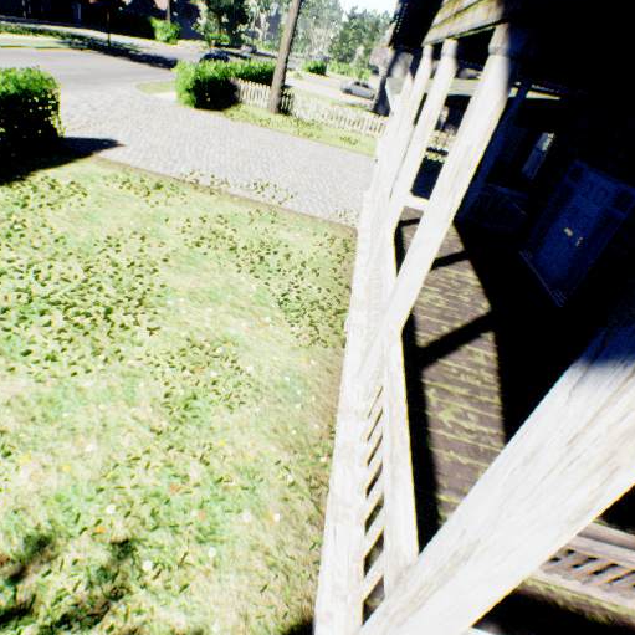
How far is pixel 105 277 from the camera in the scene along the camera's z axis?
6624 mm

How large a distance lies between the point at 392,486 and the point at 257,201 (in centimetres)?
988

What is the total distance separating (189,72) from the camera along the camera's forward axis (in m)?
18.2

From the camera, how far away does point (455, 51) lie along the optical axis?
15.2 ft

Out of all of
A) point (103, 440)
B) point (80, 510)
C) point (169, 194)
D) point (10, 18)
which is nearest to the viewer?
point (80, 510)

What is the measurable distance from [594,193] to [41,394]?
962 centimetres

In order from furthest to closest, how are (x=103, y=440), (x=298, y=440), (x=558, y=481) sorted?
(x=298, y=440) > (x=103, y=440) > (x=558, y=481)

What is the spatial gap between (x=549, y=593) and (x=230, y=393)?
369cm

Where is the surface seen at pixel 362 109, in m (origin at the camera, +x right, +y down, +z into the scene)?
(4.00, -18.89, 35.02)

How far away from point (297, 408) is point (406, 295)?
252 centimetres

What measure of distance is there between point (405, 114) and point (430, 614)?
24.8 feet

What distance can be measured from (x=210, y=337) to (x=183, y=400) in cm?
133

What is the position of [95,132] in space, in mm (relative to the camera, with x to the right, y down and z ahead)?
(-7656, -6382, 12695)

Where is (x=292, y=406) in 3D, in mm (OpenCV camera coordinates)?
(-355, 1189, 5488)

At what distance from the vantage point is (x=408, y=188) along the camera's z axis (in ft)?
18.4

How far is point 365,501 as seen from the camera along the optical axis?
3.10m

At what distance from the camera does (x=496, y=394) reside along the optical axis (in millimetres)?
5202

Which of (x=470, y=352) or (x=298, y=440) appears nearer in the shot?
(x=298, y=440)

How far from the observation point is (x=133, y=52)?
32696 millimetres

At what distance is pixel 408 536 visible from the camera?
7.35 feet

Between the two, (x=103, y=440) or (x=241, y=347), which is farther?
(x=241, y=347)

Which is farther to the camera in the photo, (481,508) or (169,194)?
(169,194)

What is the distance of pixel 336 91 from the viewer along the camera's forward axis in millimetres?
44195
